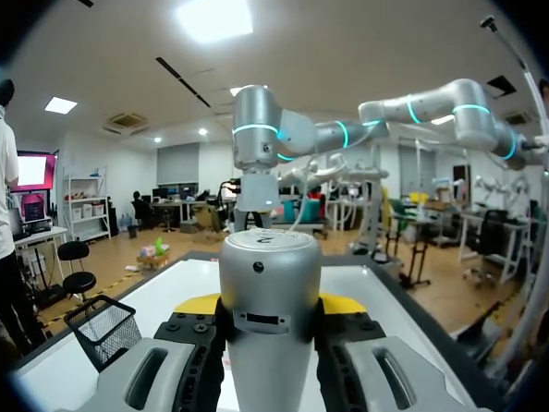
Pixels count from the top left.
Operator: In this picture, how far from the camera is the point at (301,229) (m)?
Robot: 1.419 m
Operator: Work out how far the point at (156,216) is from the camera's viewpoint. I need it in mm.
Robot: 4753 mm
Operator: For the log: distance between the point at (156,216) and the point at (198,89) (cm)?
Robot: 372.5 cm
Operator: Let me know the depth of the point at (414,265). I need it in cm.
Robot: 203.9 cm
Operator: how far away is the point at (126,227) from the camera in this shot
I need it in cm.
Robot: 416.1 cm
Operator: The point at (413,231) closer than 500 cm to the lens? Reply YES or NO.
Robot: YES
